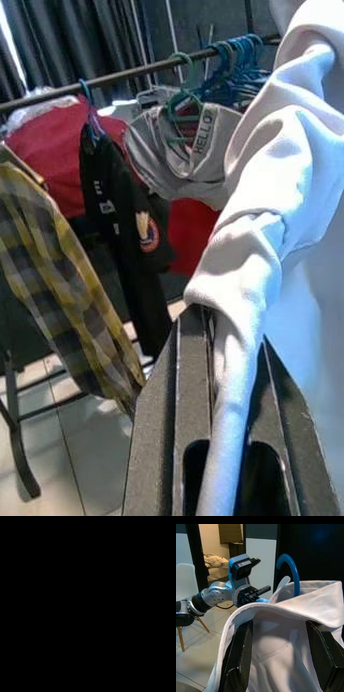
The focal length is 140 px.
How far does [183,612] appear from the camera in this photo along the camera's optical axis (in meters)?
0.425

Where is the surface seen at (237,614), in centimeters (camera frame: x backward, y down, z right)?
(-8.4, 0.4, -1.3)

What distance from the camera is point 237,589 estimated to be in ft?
1.122

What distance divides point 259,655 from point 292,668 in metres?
0.026

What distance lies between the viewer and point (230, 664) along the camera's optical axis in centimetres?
6.8

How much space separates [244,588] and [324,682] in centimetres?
29.1

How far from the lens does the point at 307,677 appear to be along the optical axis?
0.099 m

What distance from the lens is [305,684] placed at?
0.098 m

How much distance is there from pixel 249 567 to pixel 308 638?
0.245m

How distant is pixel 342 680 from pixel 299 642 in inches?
1.82

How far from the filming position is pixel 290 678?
101 mm

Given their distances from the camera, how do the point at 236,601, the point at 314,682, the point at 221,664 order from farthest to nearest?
the point at 236,601, the point at 314,682, the point at 221,664

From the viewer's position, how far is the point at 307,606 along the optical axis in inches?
3.94

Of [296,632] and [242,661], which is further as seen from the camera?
[296,632]

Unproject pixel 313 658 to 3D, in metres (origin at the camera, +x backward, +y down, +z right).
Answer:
(-0.087, 0.031, 0.033)

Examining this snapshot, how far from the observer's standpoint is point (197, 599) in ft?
1.423

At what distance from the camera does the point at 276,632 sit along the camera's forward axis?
0.110m

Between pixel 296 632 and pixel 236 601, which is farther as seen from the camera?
pixel 236 601

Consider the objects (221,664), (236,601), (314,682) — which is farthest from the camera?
(236,601)

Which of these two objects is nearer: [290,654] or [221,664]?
[221,664]

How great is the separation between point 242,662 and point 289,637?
51 mm

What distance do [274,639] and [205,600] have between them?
1.175 feet

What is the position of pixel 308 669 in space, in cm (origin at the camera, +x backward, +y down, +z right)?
(-10.1, 4.5, 3.5)
